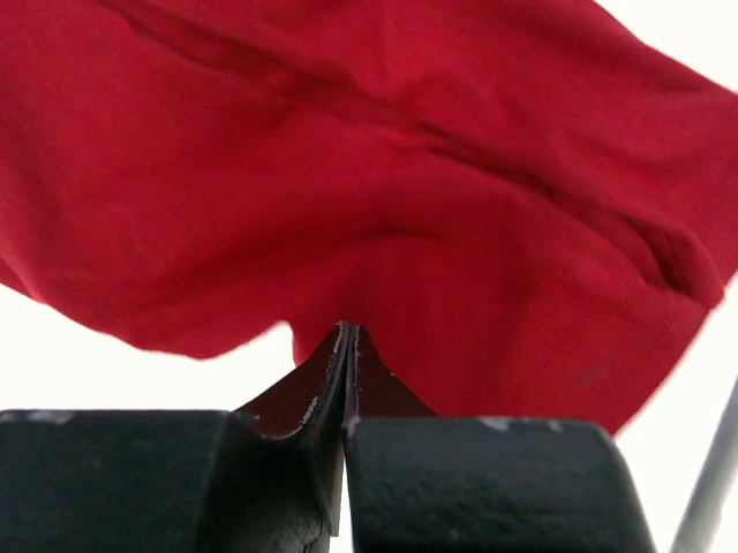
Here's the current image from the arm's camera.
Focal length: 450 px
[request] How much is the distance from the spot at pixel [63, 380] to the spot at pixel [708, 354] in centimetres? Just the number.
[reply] 28.7
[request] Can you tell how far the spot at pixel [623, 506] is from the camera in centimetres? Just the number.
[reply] 3.0
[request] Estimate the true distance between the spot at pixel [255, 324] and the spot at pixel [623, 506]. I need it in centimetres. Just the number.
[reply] 17.4
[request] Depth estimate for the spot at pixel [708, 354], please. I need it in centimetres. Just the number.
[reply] 20.5
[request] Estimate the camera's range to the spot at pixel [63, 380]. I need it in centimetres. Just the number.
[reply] 19.0
